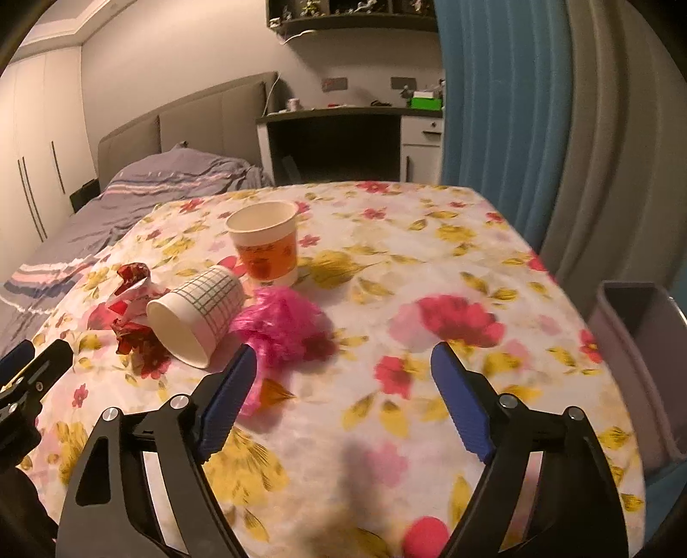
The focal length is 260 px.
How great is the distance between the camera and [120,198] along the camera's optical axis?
3.885ft

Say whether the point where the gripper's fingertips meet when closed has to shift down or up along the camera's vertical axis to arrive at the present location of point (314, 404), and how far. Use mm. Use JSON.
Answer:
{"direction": "down", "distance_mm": 51}

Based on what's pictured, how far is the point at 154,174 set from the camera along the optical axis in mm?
1246

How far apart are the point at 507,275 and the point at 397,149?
115.3 centimetres

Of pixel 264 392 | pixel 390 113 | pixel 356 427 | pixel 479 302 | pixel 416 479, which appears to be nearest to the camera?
pixel 416 479

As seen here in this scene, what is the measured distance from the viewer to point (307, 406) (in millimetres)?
173

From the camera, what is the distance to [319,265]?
310 mm

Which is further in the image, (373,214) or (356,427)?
(373,214)

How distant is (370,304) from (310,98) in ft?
5.851

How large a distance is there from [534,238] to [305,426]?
582 mm

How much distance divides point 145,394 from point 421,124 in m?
1.370

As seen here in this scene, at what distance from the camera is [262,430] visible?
0.516 feet

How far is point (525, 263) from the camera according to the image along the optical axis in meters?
0.294

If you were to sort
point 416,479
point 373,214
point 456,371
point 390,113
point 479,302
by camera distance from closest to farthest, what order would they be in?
point 456,371
point 416,479
point 479,302
point 373,214
point 390,113

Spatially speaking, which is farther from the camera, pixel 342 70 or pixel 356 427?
pixel 342 70

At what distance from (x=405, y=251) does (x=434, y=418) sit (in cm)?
21.3

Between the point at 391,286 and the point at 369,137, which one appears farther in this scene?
the point at 369,137

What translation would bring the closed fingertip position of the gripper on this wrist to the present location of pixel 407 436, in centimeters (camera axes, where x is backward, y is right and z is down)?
(-2.1, 4.2, 6.6)

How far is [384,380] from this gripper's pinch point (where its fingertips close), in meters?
0.076

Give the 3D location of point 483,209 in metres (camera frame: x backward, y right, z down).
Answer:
(-0.431, 0.262, -0.133)

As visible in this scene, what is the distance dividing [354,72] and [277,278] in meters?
1.776

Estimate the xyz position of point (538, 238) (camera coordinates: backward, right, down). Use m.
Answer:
(-0.462, 0.431, -0.093)

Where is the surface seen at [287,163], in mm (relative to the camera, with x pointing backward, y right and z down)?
(-1462, -325, -702)

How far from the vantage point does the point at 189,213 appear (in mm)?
504

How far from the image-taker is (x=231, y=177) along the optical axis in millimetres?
1200

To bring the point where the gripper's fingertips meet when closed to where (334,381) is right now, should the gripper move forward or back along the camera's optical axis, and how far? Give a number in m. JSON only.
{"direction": "forward", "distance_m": 0.060}

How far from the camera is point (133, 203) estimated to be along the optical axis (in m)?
1.131
